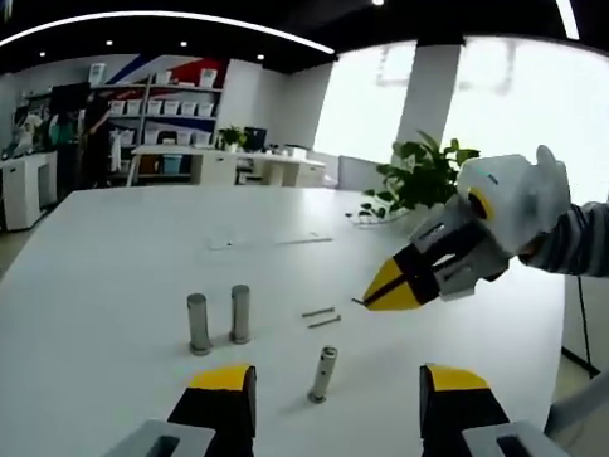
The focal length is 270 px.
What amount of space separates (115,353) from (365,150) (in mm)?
3807

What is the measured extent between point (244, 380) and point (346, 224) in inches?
29.33

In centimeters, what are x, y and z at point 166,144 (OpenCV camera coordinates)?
(-261.2, -161.9, 436.3)

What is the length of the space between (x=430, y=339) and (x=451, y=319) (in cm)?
8.8

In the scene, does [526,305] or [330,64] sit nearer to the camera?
[526,305]

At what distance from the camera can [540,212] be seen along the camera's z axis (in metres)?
0.121

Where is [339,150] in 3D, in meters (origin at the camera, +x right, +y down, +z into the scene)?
(0.532, -1.250, 4.091)

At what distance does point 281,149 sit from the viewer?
12.935 feet

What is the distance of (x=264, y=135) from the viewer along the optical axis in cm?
372.6

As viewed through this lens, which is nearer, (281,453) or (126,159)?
(281,453)

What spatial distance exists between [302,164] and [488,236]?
3.231 meters

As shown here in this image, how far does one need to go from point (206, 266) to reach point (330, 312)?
0.218 meters

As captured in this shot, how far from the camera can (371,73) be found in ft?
11.558

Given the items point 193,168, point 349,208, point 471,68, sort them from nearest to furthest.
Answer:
1. point 349,208
2. point 471,68
3. point 193,168

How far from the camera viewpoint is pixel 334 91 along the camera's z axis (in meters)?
4.238

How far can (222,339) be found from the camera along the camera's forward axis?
270 mm

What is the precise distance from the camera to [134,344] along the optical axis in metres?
0.225

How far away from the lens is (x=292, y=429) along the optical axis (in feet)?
0.576

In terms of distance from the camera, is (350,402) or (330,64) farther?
(330,64)

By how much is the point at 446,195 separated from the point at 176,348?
31.97 inches

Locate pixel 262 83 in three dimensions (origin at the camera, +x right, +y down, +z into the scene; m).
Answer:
(-0.979, -3.174, 5.172)

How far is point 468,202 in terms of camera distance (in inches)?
6.61

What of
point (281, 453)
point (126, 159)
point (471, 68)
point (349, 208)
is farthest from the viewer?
point (126, 159)
